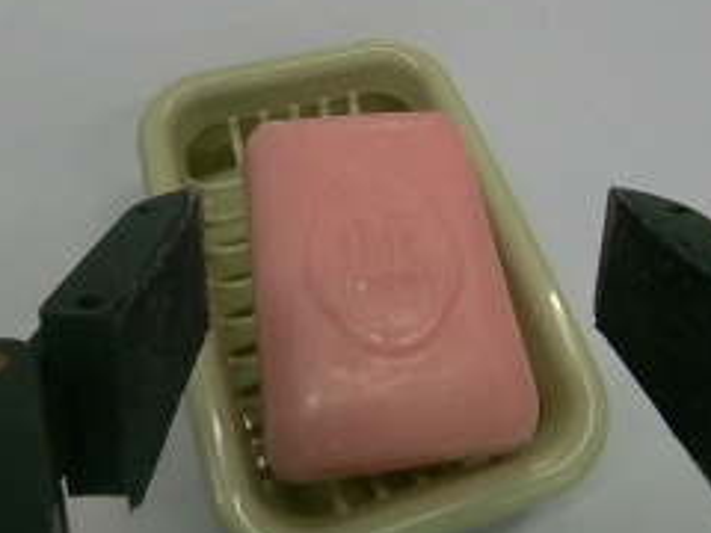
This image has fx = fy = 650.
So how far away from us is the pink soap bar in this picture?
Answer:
Around 119 mm.
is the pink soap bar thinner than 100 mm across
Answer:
Yes.
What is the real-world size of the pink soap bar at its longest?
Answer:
Around 75 mm.
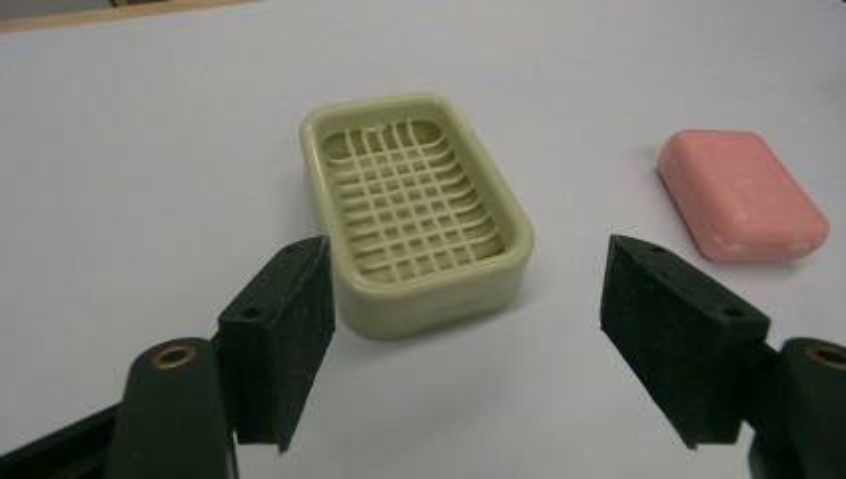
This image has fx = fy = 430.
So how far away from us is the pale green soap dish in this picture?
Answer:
Around 206 mm.
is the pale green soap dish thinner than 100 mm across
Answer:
Yes.
